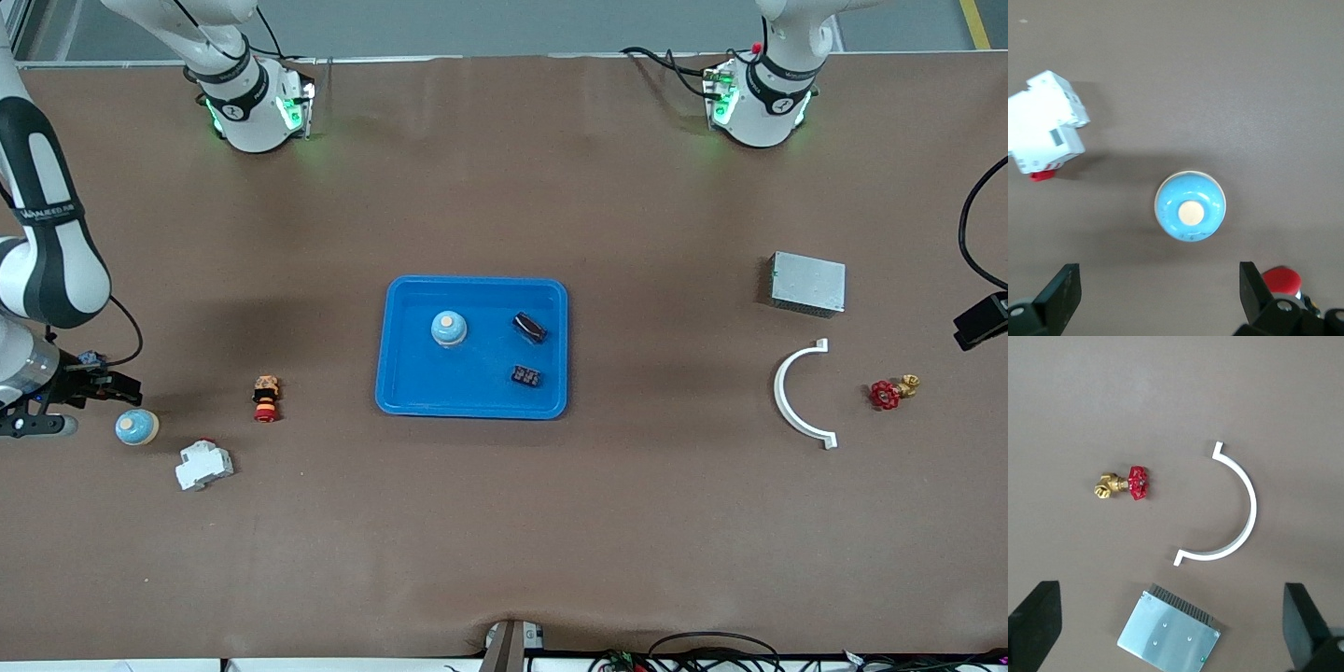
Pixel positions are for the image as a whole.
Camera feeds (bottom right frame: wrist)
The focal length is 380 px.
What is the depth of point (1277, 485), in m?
0.571
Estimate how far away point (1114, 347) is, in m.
0.585
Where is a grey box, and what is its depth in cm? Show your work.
Pixel: (1169, 637)
Edge pixels: (1132, 612), (1208, 656)
Size in the image = sqrt((1208 - 1132)**2 + (656 - 612)**2) = 88 px
Real size ~ 13.1 cm
Distance = focal length * real size / size in the image = 380 * 13.1 / 88 = 56.6 cm
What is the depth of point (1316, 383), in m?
0.556
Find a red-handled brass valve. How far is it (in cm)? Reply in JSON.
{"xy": [1126, 485], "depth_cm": 57.4}
